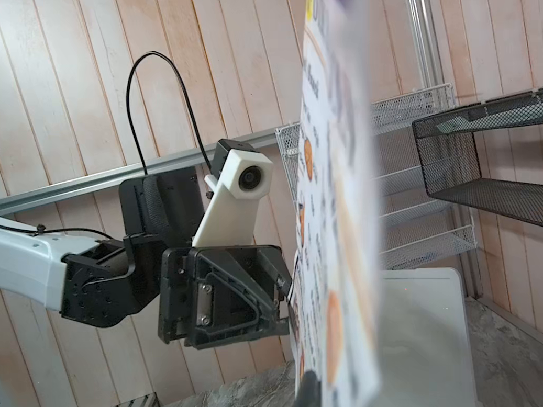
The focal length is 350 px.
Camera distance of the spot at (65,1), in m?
0.699
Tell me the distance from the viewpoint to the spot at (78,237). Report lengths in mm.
381
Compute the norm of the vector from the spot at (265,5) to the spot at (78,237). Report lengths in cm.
53.8
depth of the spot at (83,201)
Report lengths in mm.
740
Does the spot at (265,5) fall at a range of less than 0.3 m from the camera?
no
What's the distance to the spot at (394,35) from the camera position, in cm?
69.2
